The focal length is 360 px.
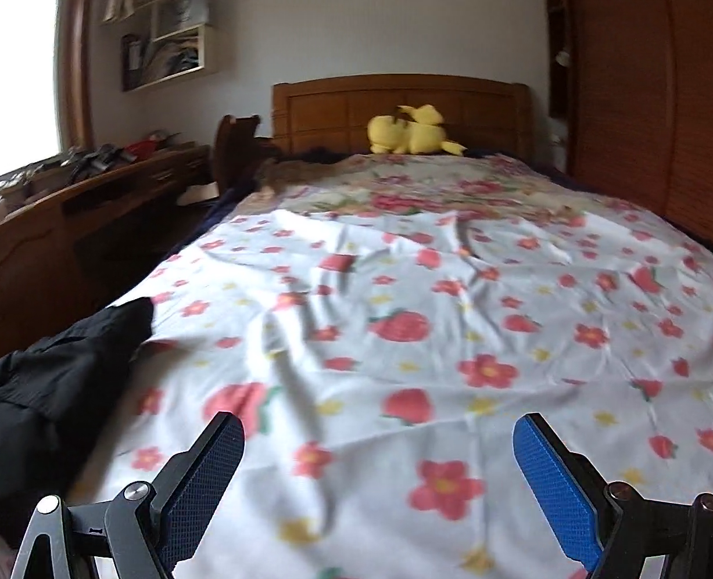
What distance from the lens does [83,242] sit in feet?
3.37

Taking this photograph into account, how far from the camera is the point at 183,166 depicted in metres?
1.75

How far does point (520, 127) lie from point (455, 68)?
51.7cm

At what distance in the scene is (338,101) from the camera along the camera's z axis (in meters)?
1.81

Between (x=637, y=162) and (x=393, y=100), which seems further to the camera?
(x=393, y=100)

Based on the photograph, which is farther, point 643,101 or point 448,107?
point 448,107

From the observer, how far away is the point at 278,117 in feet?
6.05

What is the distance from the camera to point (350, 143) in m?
1.86

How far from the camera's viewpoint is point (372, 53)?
1735 mm

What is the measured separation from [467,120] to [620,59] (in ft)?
3.25

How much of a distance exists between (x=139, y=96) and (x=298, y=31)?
3.439ft

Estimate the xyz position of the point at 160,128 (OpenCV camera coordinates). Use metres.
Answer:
(-1.259, -1.049, 1.896)

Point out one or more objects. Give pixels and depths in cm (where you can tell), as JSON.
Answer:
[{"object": "bedspread", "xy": [440, 295]}, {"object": "black garment", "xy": [39, 382]}, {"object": "yellow plush toy", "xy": [411, 132], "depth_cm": 167.7}, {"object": "wooden headboard", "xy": [397, 97], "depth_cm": 179.4}, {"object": "long wooden desk", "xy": [33, 225]}]

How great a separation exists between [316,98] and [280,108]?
209mm

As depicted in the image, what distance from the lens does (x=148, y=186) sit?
147.7 cm

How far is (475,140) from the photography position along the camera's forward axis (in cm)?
183.7

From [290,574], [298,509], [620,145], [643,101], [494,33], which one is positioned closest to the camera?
[290,574]

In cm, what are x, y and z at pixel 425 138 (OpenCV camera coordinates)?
(32.8, -75.5, 166.2)
